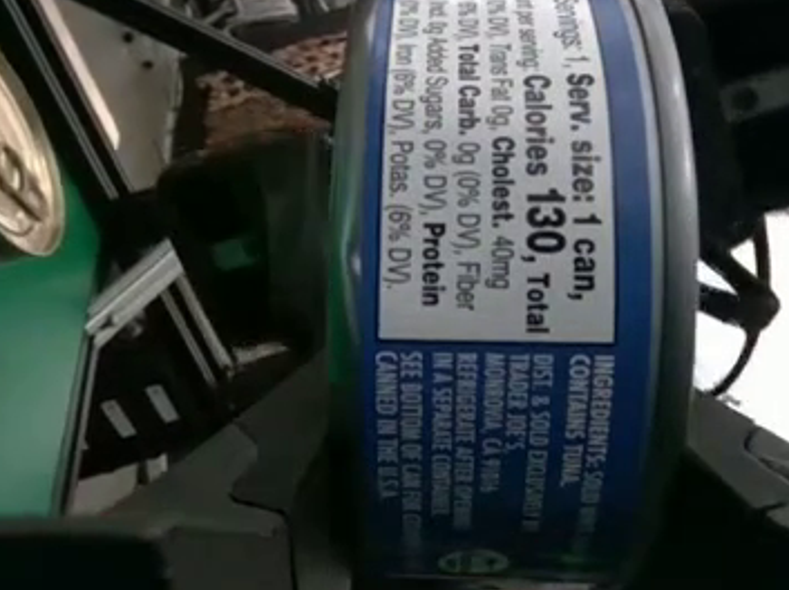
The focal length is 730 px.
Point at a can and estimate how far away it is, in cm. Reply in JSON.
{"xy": [517, 193], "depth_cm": 7.1}
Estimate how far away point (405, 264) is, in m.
0.07
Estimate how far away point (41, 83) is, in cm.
48.0
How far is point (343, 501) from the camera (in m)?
0.07
